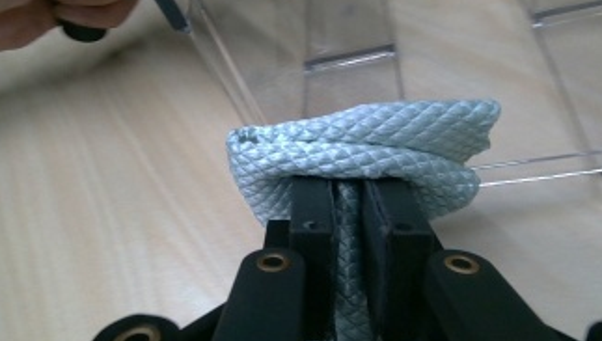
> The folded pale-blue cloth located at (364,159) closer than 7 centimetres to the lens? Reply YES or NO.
NO
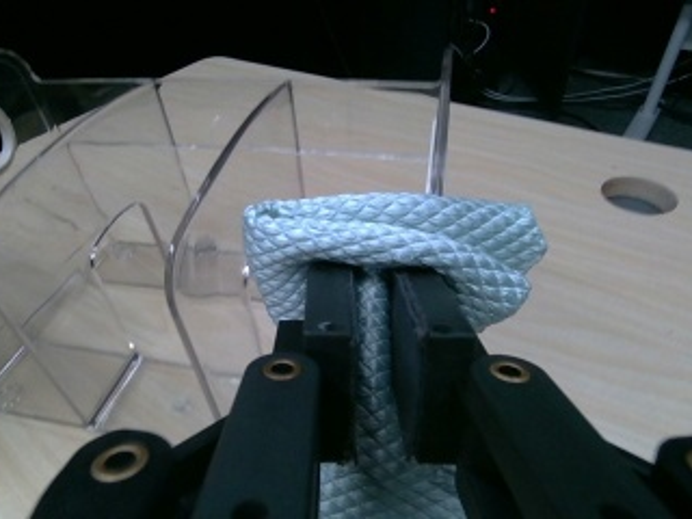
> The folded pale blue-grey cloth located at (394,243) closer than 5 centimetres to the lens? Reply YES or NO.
NO
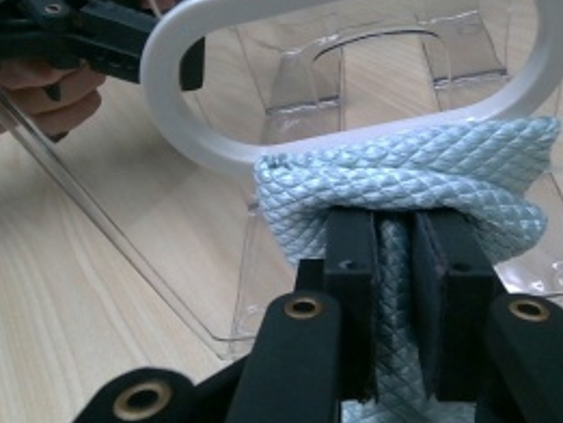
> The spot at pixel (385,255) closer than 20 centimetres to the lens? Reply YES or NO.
YES
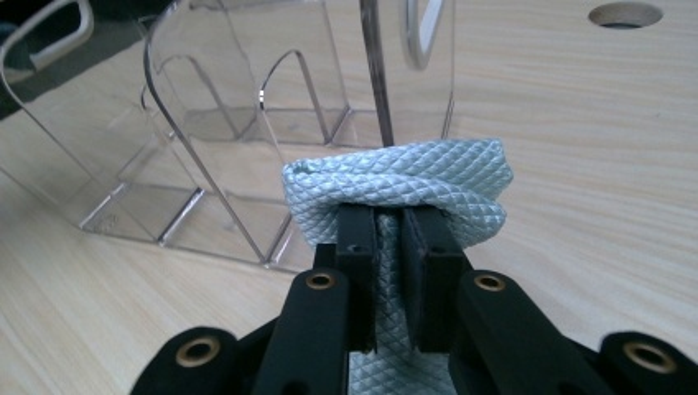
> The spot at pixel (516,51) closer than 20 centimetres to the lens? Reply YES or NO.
NO
